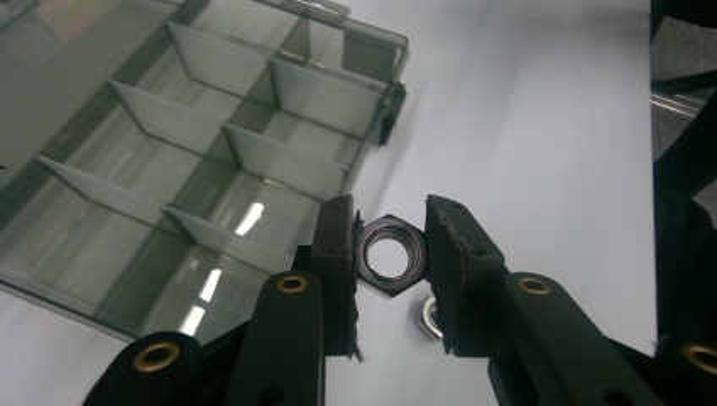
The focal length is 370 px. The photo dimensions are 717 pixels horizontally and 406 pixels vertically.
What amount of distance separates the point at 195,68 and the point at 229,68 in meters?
0.027

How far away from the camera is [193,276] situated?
18.2 cm

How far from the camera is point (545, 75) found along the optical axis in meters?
0.273

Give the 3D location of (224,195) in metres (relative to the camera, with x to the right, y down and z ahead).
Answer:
(-0.074, -0.004, 0.202)

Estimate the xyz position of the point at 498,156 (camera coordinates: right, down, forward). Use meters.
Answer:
(0.090, -0.030, 0.236)

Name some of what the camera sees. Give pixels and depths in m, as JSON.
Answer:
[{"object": "steel hex nut", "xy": [389, 256], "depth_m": 0.198}]

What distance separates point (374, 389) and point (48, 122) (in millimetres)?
235

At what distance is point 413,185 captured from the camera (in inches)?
8.68

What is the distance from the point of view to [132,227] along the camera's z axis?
191 millimetres

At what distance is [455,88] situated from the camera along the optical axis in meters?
0.258

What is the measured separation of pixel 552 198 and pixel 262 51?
214 mm

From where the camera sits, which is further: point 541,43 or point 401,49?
point 541,43

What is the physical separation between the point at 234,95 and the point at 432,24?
0.531 ft

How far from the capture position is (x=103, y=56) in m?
0.238

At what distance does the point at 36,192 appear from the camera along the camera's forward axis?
162 mm

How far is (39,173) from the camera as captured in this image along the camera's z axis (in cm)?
16.1

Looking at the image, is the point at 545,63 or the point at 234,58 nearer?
the point at 234,58

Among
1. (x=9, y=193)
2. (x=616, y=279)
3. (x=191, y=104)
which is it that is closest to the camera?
(x=9, y=193)
